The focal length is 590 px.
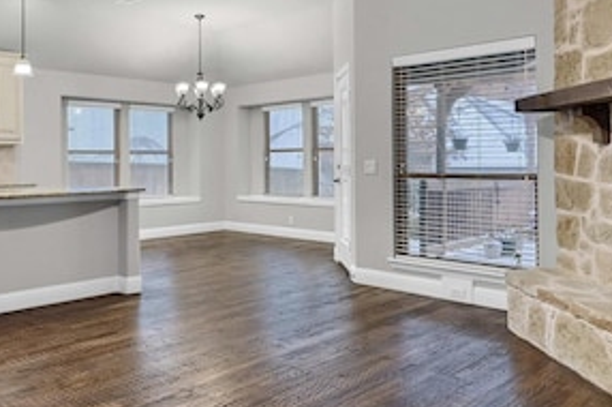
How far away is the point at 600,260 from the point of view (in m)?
4.03

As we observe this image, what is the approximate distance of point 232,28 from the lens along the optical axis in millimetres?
7877

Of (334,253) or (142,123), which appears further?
(142,123)

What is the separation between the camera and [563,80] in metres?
4.34

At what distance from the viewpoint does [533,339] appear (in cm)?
400

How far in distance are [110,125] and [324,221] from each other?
11.7ft

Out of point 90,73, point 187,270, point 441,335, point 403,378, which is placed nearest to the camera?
point 403,378

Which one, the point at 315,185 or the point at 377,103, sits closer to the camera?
the point at 377,103

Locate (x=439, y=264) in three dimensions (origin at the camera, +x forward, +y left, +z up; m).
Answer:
(5.18, -1.06, -0.48)

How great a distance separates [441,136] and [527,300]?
5.26 feet

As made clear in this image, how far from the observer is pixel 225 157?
9.88 meters

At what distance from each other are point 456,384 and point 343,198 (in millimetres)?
3510

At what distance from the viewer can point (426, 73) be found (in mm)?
5128

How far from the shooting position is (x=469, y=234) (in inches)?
200

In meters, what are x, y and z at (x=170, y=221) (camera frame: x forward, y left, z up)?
(9.16, 2.21, -0.27)

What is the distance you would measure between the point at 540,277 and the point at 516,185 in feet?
2.91

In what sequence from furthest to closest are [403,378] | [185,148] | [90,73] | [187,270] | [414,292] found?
1. [185,148]
2. [90,73]
3. [187,270]
4. [414,292]
5. [403,378]

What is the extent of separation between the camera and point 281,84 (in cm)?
903

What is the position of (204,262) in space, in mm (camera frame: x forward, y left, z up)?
(6879, 1239, -678)

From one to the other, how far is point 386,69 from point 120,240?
2.84 meters

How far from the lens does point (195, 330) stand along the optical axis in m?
4.11

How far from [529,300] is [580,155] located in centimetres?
104

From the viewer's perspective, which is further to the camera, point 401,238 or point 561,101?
point 401,238
